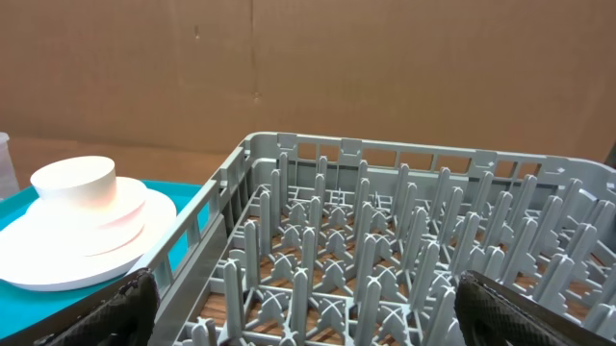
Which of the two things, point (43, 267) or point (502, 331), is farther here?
point (43, 267)

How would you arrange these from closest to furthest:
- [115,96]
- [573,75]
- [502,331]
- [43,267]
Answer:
1. [502,331]
2. [43,267]
3. [573,75]
4. [115,96]

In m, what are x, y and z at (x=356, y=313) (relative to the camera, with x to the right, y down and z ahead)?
(0.048, 0.132, 0.290)

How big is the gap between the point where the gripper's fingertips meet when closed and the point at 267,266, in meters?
0.269

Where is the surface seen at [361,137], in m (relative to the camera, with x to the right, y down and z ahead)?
(0.108, -0.065, 0.599)

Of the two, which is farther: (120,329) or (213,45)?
(213,45)

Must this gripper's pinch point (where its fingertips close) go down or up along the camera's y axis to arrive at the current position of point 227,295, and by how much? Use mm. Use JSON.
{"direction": "down", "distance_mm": 61}

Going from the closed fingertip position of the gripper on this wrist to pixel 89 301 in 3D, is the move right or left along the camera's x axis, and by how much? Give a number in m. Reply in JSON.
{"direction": "left", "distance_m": 0.049}

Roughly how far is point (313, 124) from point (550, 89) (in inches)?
16.07

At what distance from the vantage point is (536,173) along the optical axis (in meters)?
0.415

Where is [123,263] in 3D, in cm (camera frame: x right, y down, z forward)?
(-18.6, 9.5, 31.9)

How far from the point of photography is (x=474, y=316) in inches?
3.33

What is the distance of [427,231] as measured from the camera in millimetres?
412

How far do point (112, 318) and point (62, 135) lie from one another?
2.567 feet

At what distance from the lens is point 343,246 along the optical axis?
35.8 centimetres

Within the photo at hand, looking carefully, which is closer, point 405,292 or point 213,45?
point 405,292

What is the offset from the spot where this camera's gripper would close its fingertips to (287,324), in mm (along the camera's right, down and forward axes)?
(-15, 98, 176)

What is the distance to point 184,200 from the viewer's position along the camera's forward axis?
18.42 inches

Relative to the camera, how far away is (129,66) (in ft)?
1.940

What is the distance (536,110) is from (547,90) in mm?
34

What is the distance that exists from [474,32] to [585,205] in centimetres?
30.1

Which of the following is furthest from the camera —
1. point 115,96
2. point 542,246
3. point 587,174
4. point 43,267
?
point 115,96

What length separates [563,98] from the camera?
52.6 cm

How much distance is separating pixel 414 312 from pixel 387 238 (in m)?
0.116

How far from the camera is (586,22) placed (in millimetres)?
475

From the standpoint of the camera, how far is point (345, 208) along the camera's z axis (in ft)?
1.469

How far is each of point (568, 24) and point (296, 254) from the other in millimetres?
540
